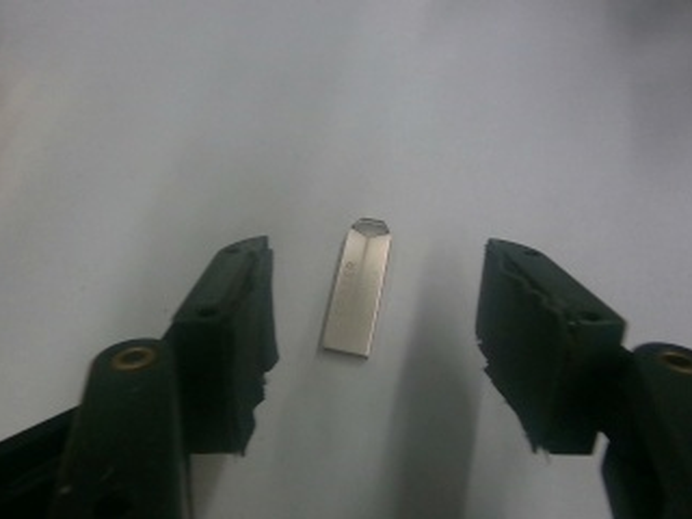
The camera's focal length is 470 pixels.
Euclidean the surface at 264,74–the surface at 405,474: 13 centimetres
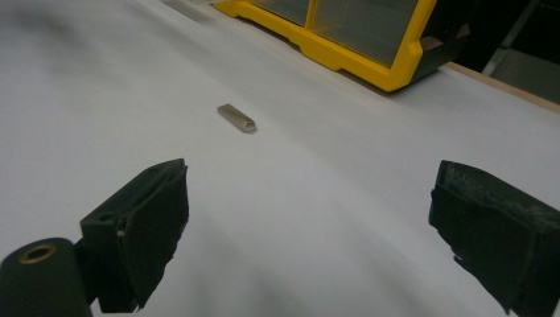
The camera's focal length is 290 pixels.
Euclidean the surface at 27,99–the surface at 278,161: 20 centimetres
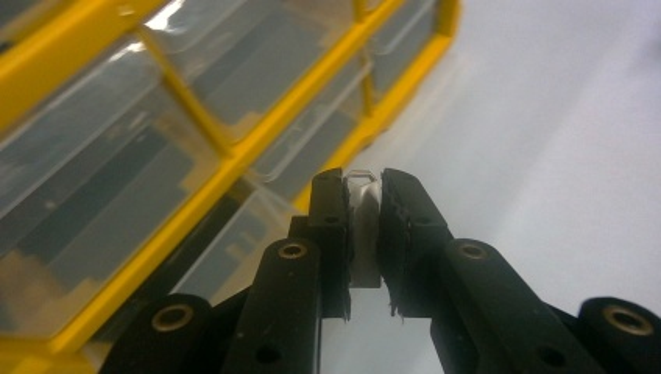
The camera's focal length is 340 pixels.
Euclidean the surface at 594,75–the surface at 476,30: 12 centimetres
